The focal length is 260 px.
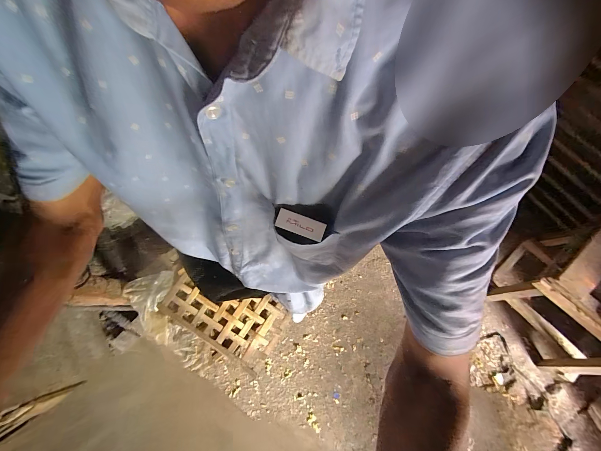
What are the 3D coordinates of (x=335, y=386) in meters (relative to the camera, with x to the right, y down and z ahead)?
(0.179, 0.835, 1.360)

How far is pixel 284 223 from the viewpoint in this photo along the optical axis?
0.273 m

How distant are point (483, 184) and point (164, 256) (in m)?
1.320

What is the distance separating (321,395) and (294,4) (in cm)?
156.9

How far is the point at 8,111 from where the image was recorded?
0.234 metres

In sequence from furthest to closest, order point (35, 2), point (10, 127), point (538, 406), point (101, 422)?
point (538, 406) → point (101, 422) → point (10, 127) → point (35, 2)

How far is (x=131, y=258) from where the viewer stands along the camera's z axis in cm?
153.8

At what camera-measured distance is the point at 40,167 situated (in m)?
0.269

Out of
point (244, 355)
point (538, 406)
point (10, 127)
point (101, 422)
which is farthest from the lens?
point (538, 406)

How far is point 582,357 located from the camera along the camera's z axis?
119.7 centimetres

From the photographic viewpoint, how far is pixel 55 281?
0.316 meters

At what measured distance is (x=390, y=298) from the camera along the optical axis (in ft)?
4.820

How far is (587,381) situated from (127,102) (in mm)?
1921

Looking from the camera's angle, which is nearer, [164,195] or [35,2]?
[35,2]

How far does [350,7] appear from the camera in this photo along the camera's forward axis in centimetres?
13.7

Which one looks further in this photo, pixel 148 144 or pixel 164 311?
pixel 164 311

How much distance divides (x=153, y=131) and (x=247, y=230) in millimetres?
158

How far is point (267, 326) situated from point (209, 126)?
1080 mm

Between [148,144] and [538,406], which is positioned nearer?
[148,144]

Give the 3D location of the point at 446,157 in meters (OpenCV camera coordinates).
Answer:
(0.099, -0.046, 0.177)

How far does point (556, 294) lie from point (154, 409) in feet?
4.461

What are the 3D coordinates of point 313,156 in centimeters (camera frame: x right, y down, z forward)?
(1.1, -5.8, 22.1)

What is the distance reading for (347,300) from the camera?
4.921ft
